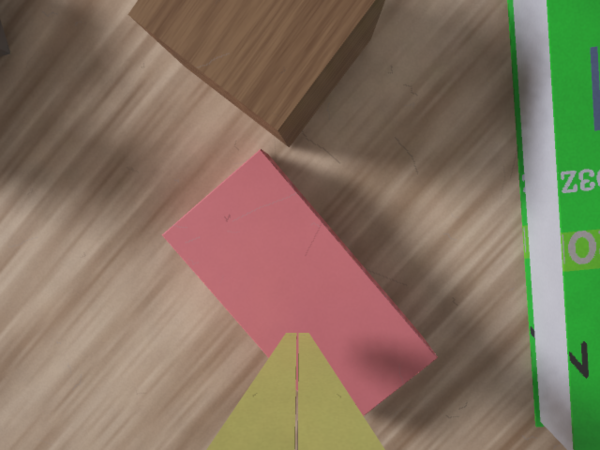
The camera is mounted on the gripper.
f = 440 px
The picture puts the block near column 297, row 280 at a depth of 141 mm.
The picture puts the point at column 87, row 92 at a depth of 160 mm.
The point at column 194, row 231 has a depth from the camera of 141 mm.
